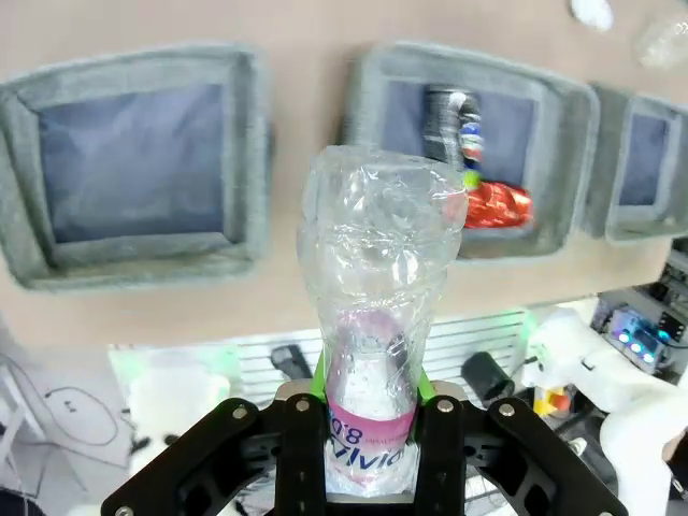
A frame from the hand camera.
[request] How far off is the red drink can at (497, 204) from whoever took this picture? Answer in millimetres. Answer in a sentence.
[reply] The estimated depth of the red drink can at (497, 204) from the camera is 430 mm.
[request] Determine whether the dark printed can at (450, 124) is positioned at a distance of less than 800 mm from the camera. True or false?
[reply] True.
[request] Checking: how far is pixel (133, 173) from my camera right now? Answer in millimetres. Answer in a sentence.
[reply] From the lens, pixel (133, 173) is about 362 mm away.
[request] From the camera, how far is pixel (286, 298)? Answer in millimetres. Answer in a sentence.
[reply] In this image, the depth of pixel (286, 298) is roughly 473 mm.
[request] Looking at this photo, what's the depth of pixel (381, 231)? Answer in millimetres. Answer in a sentence.
[reply] Pixel (381, 231) is at a depth of 102 mm.
[request] How far apart, point to point, are the red drink can at (497, 204) and pixel (211, 328)? Answer in millimetres. Answer in a sentence.
[reply] The red drink can at (497, 204) and pixel (211, 328) sit about 378 mm from each other.
[request] Pixel (178, 267) — depth? Answer in millimetres. Answer in a sentence.
[reply] The camera is separated from pixel (178, 267) by 374 mm.
[request] So how far away from us is pixel (290, 233) in this picture? Answer in millimetres. Answer in a sentence.
[reply] The picture puts pixel (290, 233) at a depth of 439 mm.
